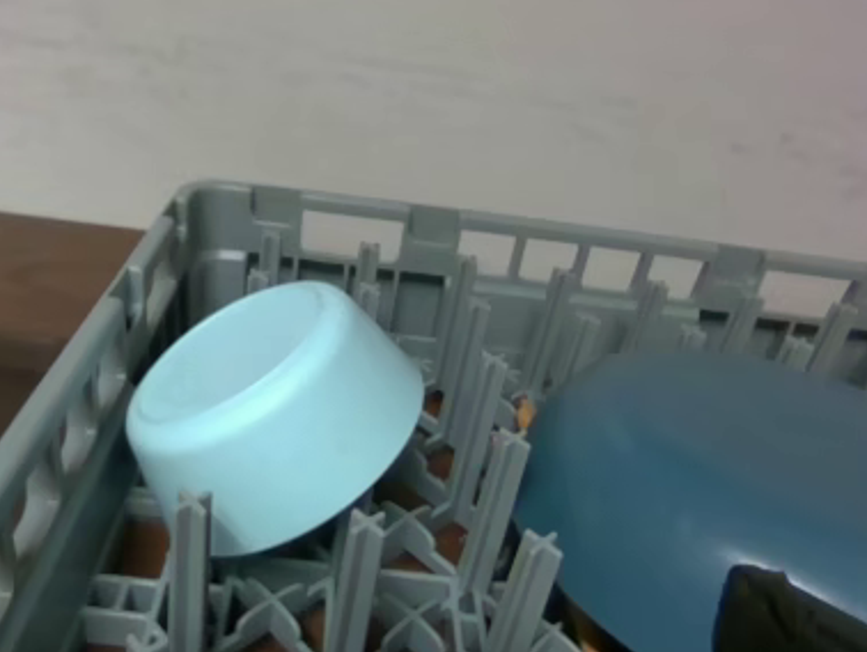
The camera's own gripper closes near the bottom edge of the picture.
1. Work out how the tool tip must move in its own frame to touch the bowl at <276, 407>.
left 0.020 m / down 0.043 m / forward 0.140 m
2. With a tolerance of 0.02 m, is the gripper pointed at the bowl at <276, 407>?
no
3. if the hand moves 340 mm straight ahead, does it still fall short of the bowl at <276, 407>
no
